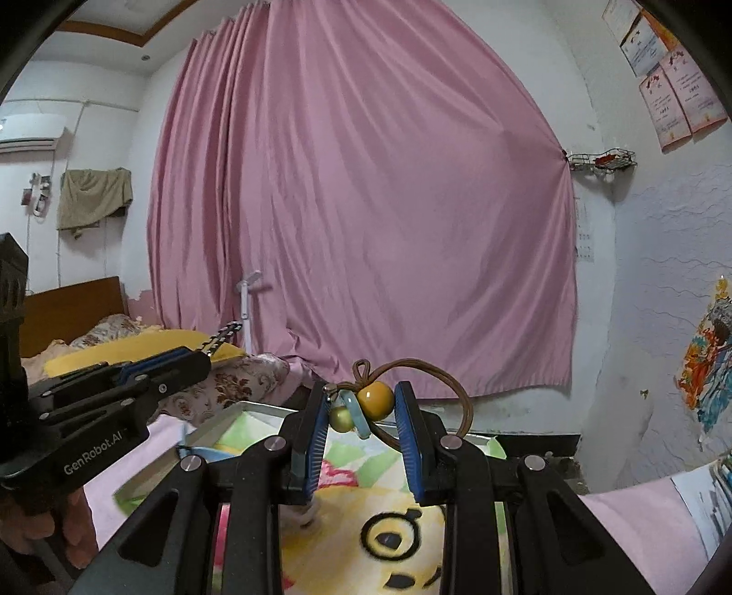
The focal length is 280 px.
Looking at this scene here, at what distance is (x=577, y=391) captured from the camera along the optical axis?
99.9cm

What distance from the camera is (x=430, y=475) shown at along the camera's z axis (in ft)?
0.222

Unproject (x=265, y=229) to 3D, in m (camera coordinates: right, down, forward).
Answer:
(-0.470, -0.434, 1.262)

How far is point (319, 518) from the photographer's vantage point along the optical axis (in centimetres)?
21.4

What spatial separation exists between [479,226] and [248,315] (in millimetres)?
1128

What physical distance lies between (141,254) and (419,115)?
84.50 inches

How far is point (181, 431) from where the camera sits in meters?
0.330

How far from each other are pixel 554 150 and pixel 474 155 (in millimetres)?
368

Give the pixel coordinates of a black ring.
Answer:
(394, 536)

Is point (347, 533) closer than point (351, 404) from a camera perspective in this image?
No

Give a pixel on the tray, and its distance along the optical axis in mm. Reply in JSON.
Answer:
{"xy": [256, 408], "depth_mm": 369}

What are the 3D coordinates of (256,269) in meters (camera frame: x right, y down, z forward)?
(-0.530, -0.248, 1.333)

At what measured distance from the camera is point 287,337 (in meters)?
1.346

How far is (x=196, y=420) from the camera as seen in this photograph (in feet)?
2.052

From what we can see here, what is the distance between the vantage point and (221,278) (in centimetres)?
136.5

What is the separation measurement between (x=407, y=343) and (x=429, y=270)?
327 millimetres

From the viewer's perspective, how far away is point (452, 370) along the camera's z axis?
1151 mm

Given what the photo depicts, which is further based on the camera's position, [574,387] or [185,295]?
[185,295]

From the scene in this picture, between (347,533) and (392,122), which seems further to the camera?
(392,122)
